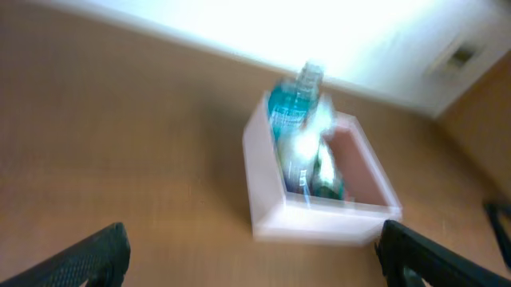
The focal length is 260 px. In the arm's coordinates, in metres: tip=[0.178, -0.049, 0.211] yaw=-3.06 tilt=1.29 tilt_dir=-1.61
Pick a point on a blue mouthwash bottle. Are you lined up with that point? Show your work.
Blue mouthwash bottle: pixel (293, 96)
Going straight down, the gripper lands: below the picture
Offset right in the picture ~ 0.098 m
Offset up in the picture ~ 0.276 m
Picture right, in the arm's axes = (cos(yaw), sin(yaw)) = (cos(-3.06), sin(-3.06)) = (-0.997, -0.082)
Picture up, in the arm's axes = (-sin(yaw), cos(yaw)) = (0.082, -0.997)
Move = offset right * picture right + offset up * picture up = 0.098 * (-0.997, -0.082) + 0.276 * (0.082, -0.997) = (-0.075, -0.283) m
Goal = tip + move = (0.178, -0.049) + (-0.075, -0.283) = (0.103, -0.332) m
Length of the move = sqrt((-0.075)**2 + (-0.283)**2) = 0.293 m
Lined up (within 0.02 m)? 0.293 >= 0.02, so no
